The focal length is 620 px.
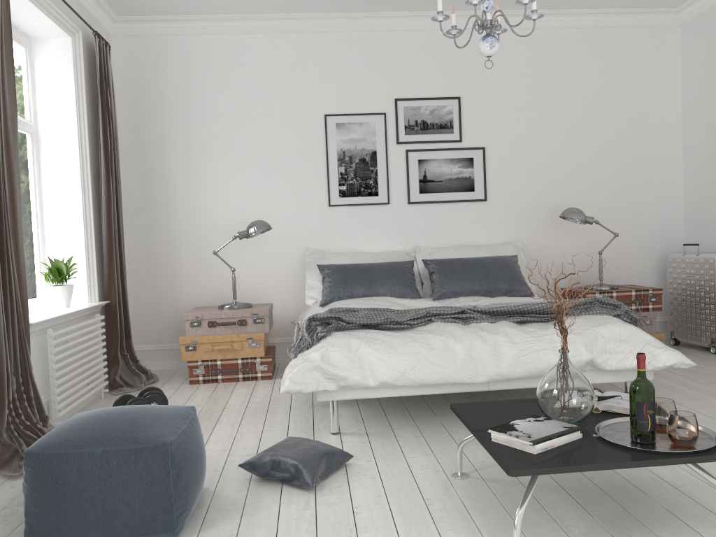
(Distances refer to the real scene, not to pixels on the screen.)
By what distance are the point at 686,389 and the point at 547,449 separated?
2.41 metres

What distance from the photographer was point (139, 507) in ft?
7.04

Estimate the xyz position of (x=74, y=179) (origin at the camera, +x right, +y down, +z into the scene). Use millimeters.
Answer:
(-2071, -651, 4530)

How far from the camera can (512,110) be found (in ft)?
18.4

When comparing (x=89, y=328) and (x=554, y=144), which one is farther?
(x=554, y=144)

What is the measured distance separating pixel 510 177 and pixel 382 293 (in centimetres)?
174

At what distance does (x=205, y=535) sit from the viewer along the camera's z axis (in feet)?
7.38

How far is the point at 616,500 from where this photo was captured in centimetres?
240

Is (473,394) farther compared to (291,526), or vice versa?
(473,394)

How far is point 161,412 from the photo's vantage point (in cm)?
245

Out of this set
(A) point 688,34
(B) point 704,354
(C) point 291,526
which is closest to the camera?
(C) point 291,526

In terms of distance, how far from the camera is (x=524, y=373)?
3.26 meters

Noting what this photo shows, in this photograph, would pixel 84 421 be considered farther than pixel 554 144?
No

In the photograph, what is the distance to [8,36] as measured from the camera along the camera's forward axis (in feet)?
10.6

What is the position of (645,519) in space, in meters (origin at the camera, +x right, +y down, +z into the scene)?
(1.03, 0.90, 2.23)

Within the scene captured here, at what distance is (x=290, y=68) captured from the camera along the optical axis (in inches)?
214

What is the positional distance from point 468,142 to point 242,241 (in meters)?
2.21

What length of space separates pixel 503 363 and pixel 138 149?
372cm

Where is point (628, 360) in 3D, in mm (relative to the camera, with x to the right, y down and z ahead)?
(1430, 486, 3280)

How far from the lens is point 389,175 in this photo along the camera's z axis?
554 cm

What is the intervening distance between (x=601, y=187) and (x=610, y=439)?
4030mm

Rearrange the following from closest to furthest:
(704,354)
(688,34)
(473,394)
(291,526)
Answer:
(291,526) → (473,394) → (704,354) → (688,34)

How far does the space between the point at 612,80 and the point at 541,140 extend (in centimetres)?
86
